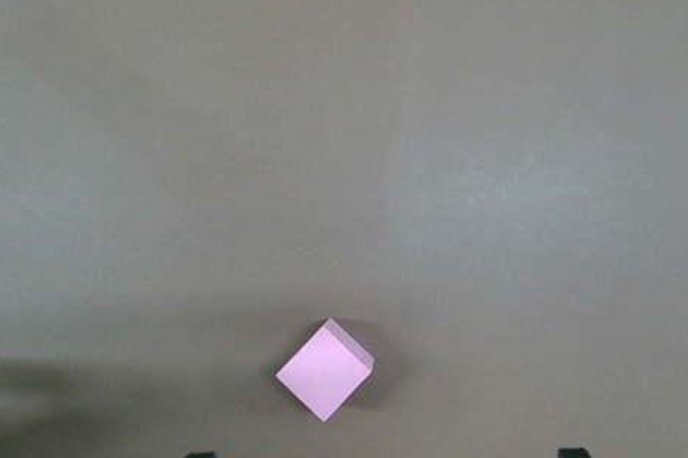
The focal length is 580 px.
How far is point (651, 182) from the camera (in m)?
0.567
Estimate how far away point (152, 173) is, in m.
0.550
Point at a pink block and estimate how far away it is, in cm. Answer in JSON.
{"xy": [324, 372], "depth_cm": 50.2}
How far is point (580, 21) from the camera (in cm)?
55.9
